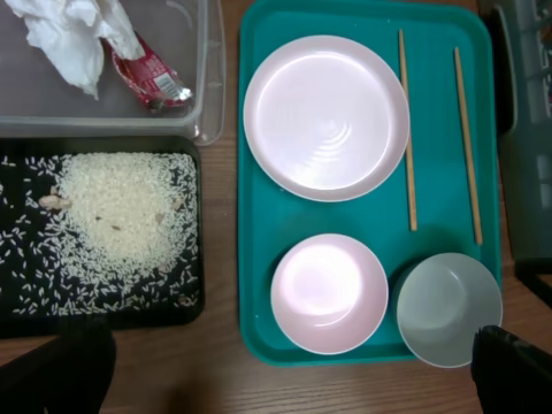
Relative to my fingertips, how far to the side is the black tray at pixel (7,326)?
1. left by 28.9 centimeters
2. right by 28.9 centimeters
1
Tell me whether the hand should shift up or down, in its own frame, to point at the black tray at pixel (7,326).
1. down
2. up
1
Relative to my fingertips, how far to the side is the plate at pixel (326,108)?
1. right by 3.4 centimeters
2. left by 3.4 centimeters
1
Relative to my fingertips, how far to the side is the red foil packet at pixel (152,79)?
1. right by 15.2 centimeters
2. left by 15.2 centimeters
2
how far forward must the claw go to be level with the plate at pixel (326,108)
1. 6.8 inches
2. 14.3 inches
2
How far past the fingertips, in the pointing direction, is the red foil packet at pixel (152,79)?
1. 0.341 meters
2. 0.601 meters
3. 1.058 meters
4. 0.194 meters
1
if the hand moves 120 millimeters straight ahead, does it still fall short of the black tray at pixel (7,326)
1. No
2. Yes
2
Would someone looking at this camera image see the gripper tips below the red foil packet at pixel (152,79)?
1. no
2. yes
2
